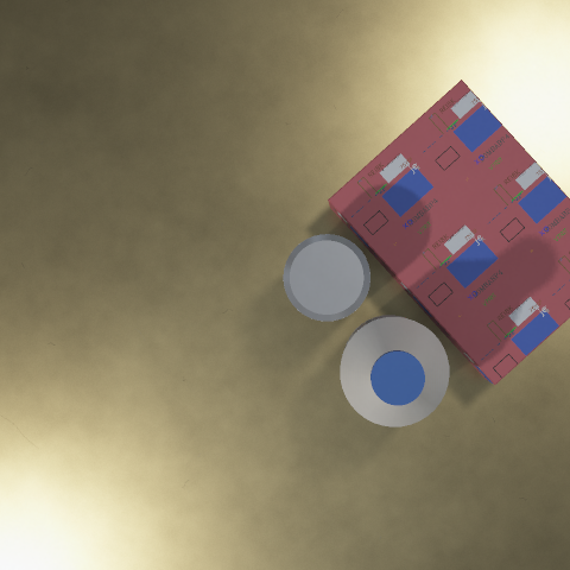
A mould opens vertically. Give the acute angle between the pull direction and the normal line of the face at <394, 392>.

About 0 deg

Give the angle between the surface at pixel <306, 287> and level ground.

About 0 deg

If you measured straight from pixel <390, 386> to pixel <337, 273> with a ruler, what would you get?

About 94 millimetres

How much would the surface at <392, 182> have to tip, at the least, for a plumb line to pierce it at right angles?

About 0 deg

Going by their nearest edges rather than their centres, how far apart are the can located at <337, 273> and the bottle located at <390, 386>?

About 11 millimetres

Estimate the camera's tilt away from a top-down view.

About 4 deg

